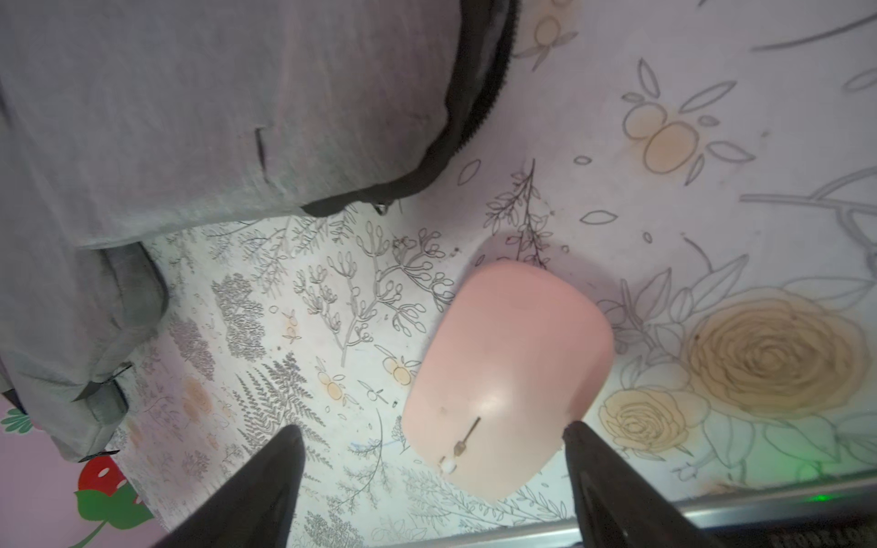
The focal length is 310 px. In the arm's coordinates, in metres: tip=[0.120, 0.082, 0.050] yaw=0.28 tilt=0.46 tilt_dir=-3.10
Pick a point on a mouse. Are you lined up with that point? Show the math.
Mouse: at (508, 379)
Where the gripper would land: (464, 394)
Offset right in the picture ~ 0.015 m
Offset up in the picture ~ 0.010 m
Picture right, in the arm's axes = (cos(yaw), sin(yaw)) = (cos(0.28), sin(0.28)) = (0.961, 0.276)
Picture up, in the arm's axes = (-sin(yaw), cos(yaw)) = (-0.276, 0.961)
Move = offset right * picture right + offset up * picture up = 0.015 * (0.961, 0.276) + 0.010 * (-0.276, 0.961) = (0.012, 0.014) m
Goal = tip + move = (0.120, 0.082) + (0.012, 0.014) = (0.132, 0.096) m
Distance to move = sqrt(0.012**2 + 0.014**2) = 0.018 m
Lined up (within 0.02 m)? 0.018 < 0.02, so yes
